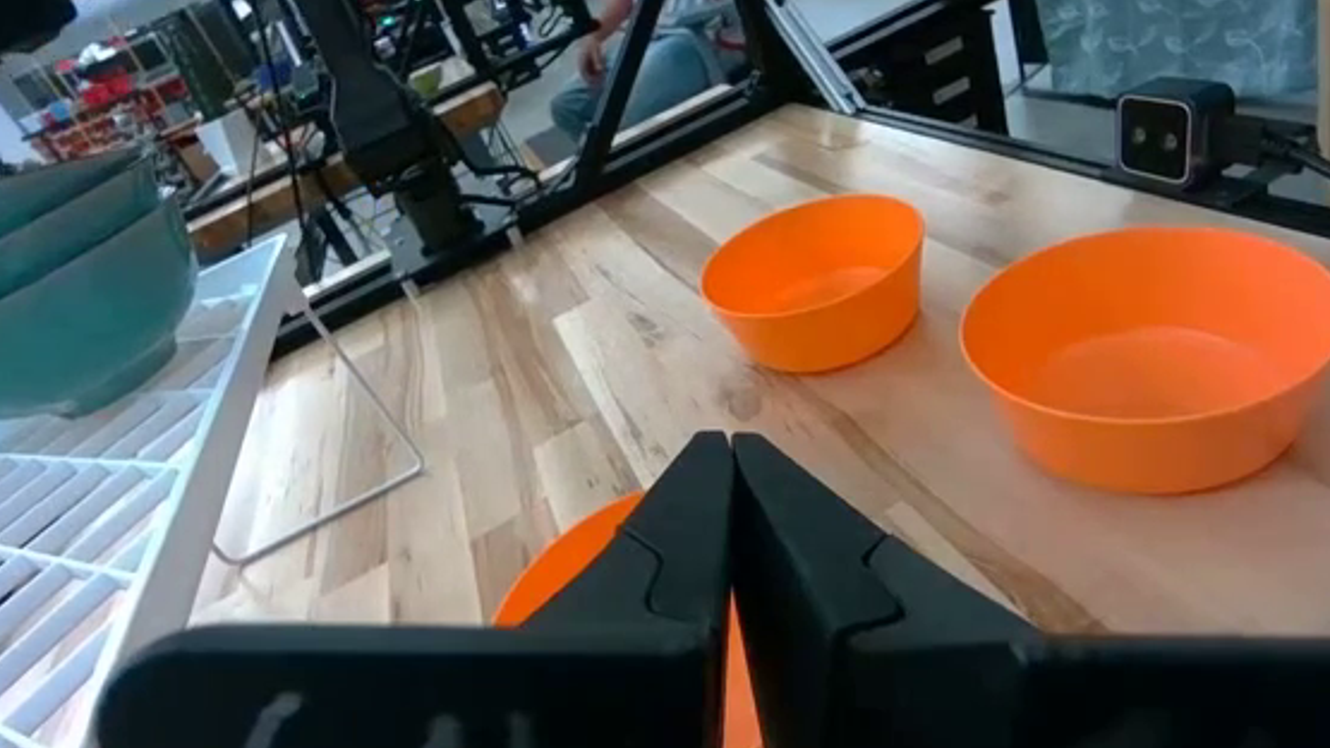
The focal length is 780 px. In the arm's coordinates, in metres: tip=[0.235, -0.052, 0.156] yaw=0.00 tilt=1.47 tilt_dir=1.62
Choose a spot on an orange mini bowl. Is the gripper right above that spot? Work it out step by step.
Orange mini bowl: pixel (1156, 334)
Going straight down, the gripper lands: below the image
Gap right in the image ≈ 0.151 m
Gap up in the image ≈ 0.205 m
Image right, in the arm's axes = (cos(yaw), sin(yaw)) = (cos(0.00), sin(0.00)) = (1.000, 0.000)
Image up, in the arm's axes = (-sin(yaw), cos(yaw)) = (0.000, 1.000)
Move = gap right × image right + gap up × image up = 0.151 × (1.000, 0.000) + 0.205 × (0.000, 1.000) = (0.151, 0.205) m
Target = tip + move = (0.235, -0.052) + (0.151, 0.205) = (0.386, 0.153) m
Distance to move = √(0.151² + 0.205²) = 0.255 m
Lined up (within 0.02 m)? 0.255 ≥ 0.02, so no
